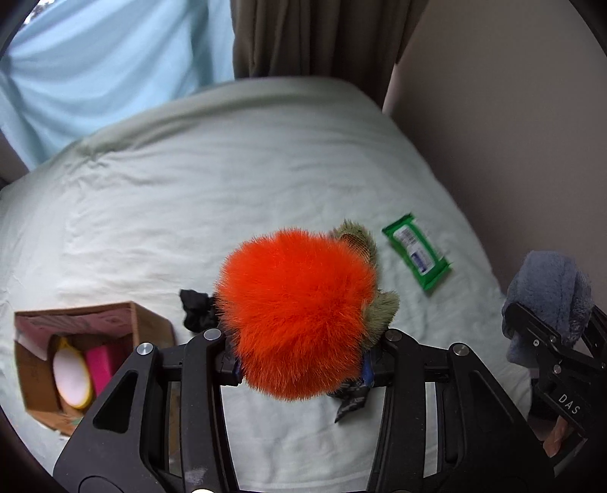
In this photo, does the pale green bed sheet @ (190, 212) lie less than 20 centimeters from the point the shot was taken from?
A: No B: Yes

A: No

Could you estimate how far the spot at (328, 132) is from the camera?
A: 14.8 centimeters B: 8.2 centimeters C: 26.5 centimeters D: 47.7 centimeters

D: 47.7 centimeters

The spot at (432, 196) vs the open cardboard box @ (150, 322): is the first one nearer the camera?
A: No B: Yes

A: No

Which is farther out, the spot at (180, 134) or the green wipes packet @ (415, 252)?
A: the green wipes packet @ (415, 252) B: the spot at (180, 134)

B: the spot at (180, 134)

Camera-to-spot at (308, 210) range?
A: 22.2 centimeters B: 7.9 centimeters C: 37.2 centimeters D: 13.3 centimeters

C: 37.2 centimeters

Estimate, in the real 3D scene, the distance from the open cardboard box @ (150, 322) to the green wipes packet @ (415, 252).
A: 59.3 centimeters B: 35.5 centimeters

B: 35.5 centimeters

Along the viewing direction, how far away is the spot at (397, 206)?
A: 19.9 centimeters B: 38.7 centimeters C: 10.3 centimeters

B: 38.7 centimeters

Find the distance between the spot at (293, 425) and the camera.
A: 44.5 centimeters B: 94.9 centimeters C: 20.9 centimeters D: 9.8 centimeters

C: 20.9 centimeters

